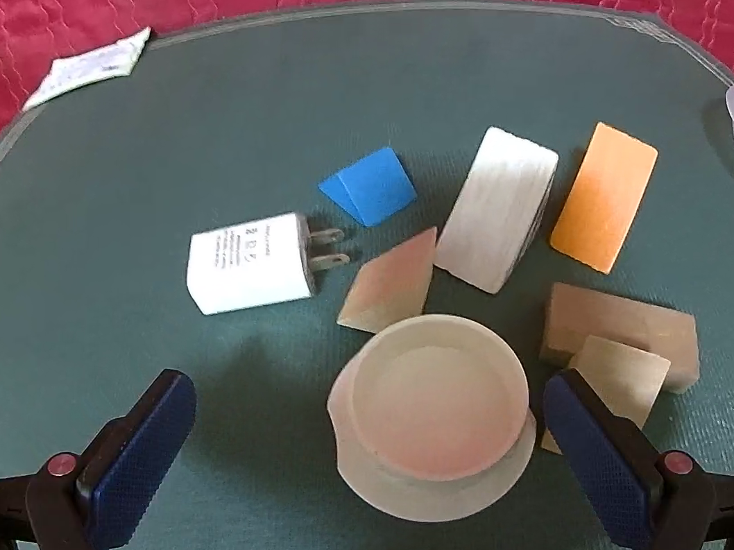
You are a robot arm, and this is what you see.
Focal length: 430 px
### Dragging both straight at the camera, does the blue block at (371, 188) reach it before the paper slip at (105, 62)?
yes

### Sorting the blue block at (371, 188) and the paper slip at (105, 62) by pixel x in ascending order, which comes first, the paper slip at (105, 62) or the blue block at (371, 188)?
the paper slip

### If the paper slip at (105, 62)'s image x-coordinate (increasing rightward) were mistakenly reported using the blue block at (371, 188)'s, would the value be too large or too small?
too large

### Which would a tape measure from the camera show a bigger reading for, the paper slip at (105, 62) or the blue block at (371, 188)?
the paper slip

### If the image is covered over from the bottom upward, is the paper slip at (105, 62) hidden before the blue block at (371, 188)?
no

